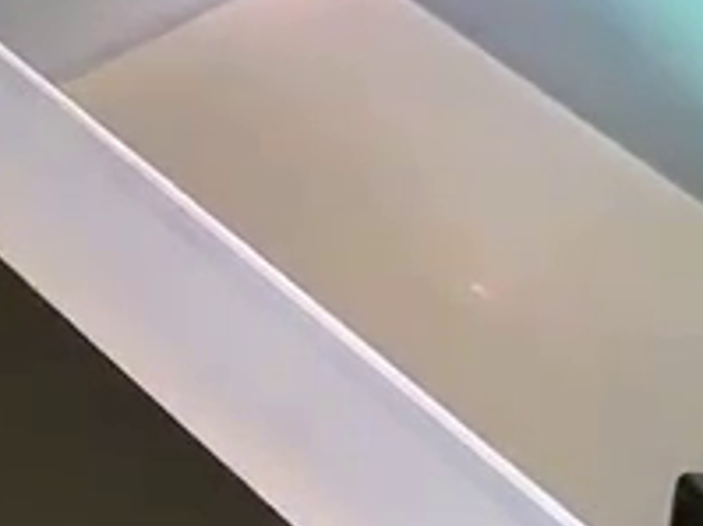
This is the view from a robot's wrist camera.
Prompt: i need the depth for point <83, 54>
Roughly is fine.
Response: Close to 34 cm.

Prompt: which one closer to camera, point <270, 234> or point <369, 26>?
Response: I'd say point <270, 234>.

Prompt: For the log: distance between point <83, 54> and the empty translucent tray at <545, 277>? Roughly is fine.
Response: Close to 15 cm.

Prompt: Does the empty translucent tray at <545, 277> lie farther from the camera than point <270, 411>?
Response: Yes.

